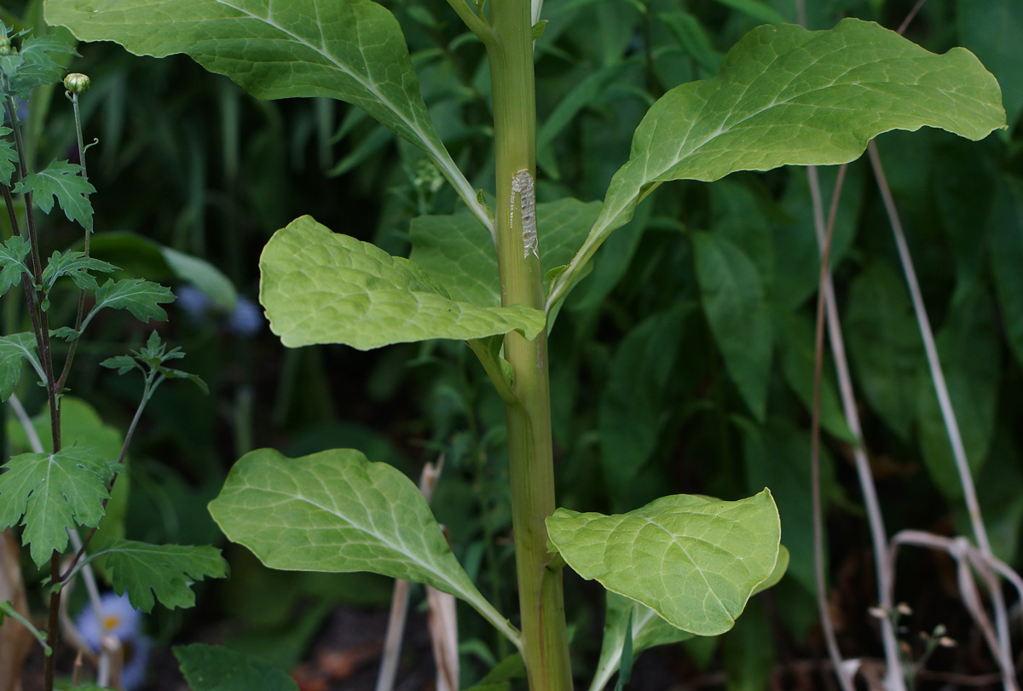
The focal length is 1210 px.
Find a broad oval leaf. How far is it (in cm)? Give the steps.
Pixel: (797, 111)
Opposite edges: (554, 285), (975, 58)
Size in the image = √((975 - 554)² + (285 - 58)²) = 478 px
Physical size ≈ 18.0 cm
Distance = focal length · physical size / size in the image = 1210 · 18.0 / 478 = 45.6 cm
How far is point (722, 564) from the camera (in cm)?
41.2
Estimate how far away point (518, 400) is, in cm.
48.3
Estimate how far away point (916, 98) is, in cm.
43.7
